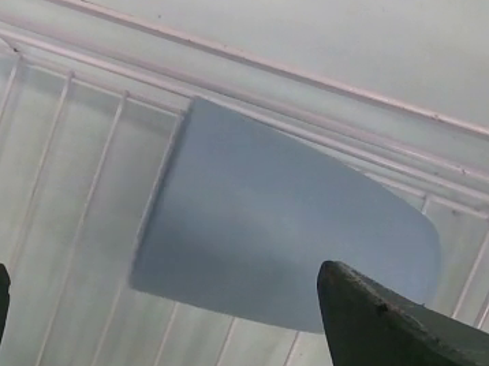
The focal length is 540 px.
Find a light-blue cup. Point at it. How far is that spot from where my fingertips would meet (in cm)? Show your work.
Where the fingertips would meet: at (162, 276), depth ≈ 14.9 cm
Light-blue cup: at (253, 208), depth ≈ 17.7 cm
Ahead = object depth - fingertip depth = 17.7 - 14.9 = 2.8 cm
Right of the fingertips ≈ 3.0 cm
Down from the fingertips ≈ -1.9 cm
Straight-line distance = √(ahead² + right² + down²) = √(2.8² + 3.0² + (-1.9)²) = 4.5 cm
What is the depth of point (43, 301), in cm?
29.9
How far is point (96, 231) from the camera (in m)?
0.290
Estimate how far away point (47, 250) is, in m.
0.296
